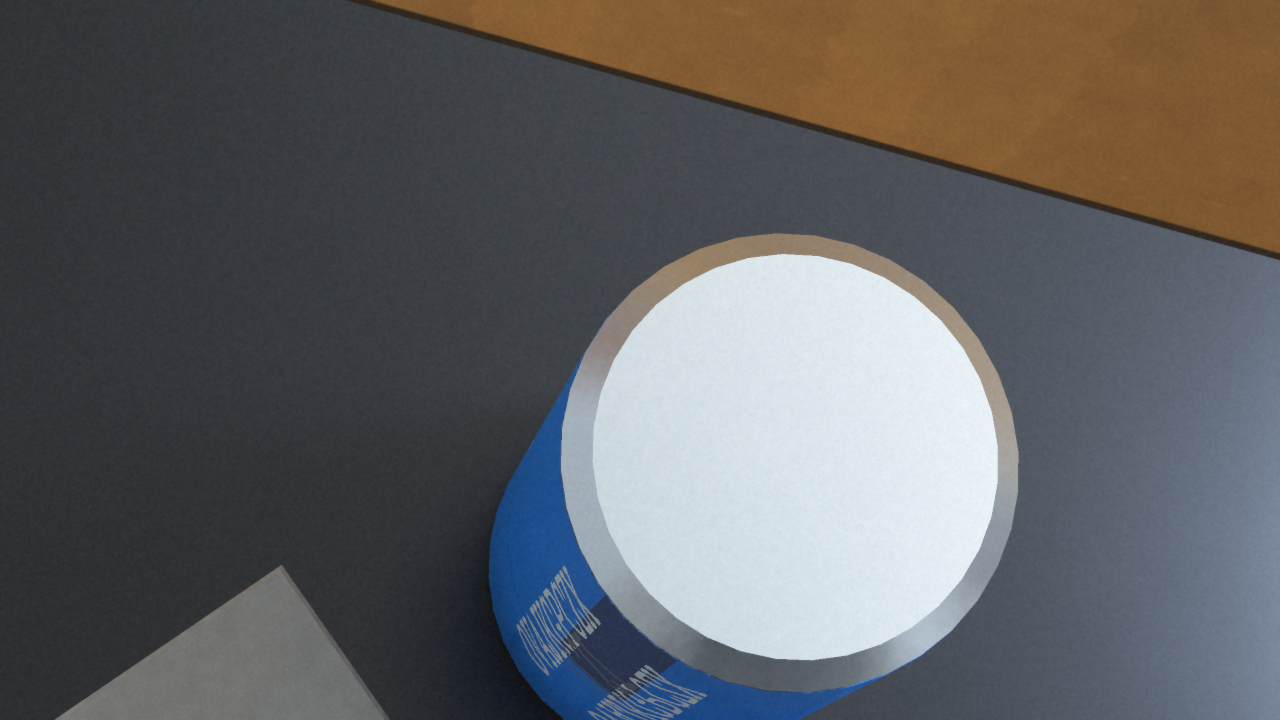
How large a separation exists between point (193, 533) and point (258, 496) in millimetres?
13

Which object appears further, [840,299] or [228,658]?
[228,658]

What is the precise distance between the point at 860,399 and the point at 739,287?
23 millimetres

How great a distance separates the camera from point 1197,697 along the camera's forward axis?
0.584 meters

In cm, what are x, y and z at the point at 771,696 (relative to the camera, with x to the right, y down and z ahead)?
(1.9, 4.8, 46.1)

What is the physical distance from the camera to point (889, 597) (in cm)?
45.5

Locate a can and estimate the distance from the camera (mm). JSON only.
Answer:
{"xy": [755, 490], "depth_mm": 456}

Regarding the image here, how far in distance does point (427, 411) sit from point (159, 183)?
63 mm

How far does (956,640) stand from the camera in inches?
22.85

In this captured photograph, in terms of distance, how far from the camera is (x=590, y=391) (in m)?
0.457

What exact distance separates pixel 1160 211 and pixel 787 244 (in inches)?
37.44

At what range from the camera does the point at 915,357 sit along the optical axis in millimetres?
463

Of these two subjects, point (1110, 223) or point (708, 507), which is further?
point (1110, 223)

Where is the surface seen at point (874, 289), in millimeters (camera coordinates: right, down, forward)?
(33, -10, 464)

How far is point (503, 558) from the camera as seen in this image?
54.0 centimetres

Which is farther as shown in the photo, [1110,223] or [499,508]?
[1110,223]

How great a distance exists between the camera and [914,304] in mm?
464

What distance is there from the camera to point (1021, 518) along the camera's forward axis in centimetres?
58.7
